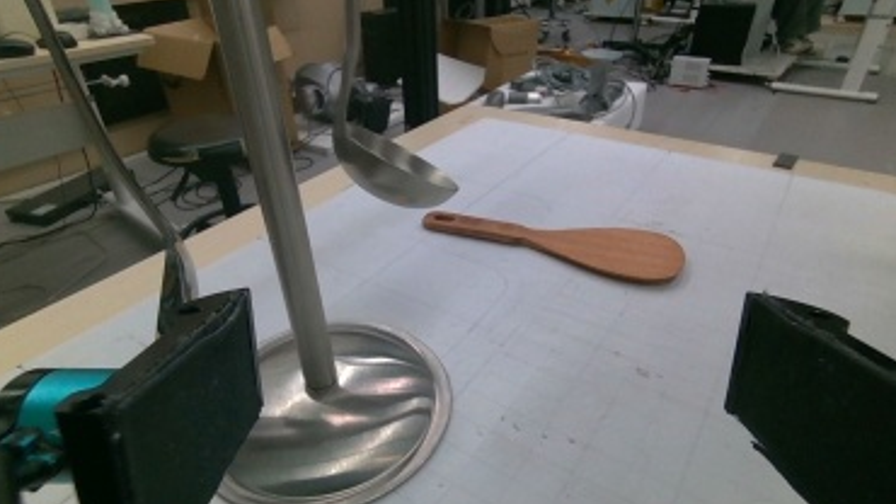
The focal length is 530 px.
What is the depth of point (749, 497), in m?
0.253
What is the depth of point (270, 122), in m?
0.212
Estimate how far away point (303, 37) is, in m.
2.883
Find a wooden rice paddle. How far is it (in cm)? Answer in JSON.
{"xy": [630, 255], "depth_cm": 42.1}
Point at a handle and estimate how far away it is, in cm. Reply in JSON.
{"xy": [456, 224], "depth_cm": 46.9}
